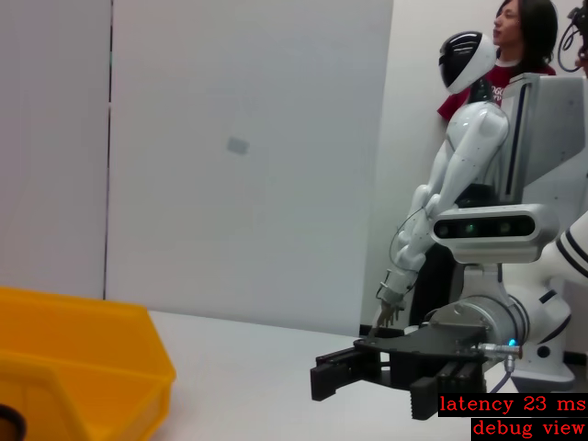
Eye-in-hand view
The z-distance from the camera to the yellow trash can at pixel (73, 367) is 52.5 centimeters.
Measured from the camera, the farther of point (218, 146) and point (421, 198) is point (421, 198).
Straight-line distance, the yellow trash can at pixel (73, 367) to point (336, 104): 48.7 centimeters.
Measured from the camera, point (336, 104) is 79.5 centimeters away.
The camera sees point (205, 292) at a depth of 86.2 centimeters.
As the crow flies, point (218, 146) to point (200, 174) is 4.9 centimeters.
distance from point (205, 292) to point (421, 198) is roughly 148.5 centimeters
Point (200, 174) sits 83.8 centimeters from the camera.
